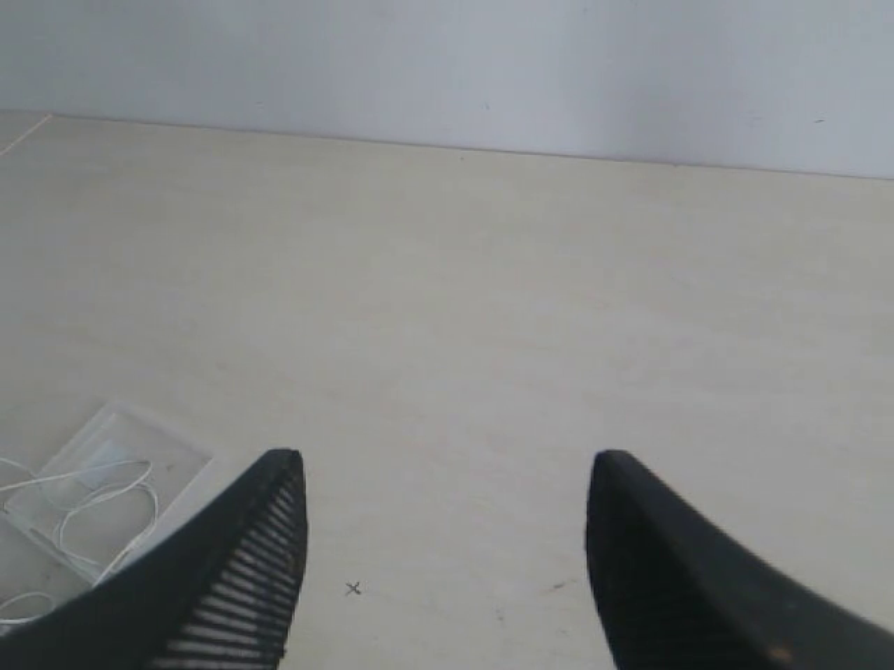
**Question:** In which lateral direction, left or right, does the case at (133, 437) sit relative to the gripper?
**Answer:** left

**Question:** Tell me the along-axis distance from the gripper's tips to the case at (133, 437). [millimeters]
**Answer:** 327

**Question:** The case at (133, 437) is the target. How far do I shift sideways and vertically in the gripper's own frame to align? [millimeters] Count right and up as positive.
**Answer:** (-215, -183)

